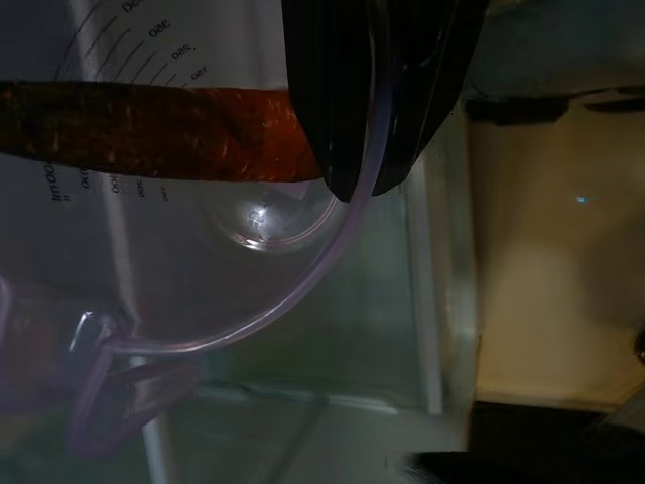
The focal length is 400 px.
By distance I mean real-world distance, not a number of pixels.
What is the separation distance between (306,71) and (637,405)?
527 mm

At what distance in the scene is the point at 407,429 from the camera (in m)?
0.354

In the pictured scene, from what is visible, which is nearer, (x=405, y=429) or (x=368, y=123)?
(x=368, y=123)

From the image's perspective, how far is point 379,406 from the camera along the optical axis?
0.393 meters

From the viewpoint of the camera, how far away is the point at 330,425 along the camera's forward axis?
375 mm

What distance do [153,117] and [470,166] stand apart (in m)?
0.579

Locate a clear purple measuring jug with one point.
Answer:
[202,201]

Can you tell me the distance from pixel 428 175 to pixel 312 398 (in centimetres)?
25.6

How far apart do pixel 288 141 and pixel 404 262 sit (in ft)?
1.006

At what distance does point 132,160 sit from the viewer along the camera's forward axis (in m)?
0.094

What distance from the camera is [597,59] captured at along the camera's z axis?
26.6 centimetres

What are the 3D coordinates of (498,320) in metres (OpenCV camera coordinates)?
(0.280, 0.112, 0.629)

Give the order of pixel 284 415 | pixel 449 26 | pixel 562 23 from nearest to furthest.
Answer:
pixel 449 26
pixel 562 23
pixel 284 415

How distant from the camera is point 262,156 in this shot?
0.344 ft

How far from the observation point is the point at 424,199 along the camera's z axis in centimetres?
35.8

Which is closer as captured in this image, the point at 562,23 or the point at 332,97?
the point at 332,97

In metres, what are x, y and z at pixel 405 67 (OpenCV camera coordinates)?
(0.014, -0.031, 0.066)

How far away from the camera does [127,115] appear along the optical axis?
9.1 cm
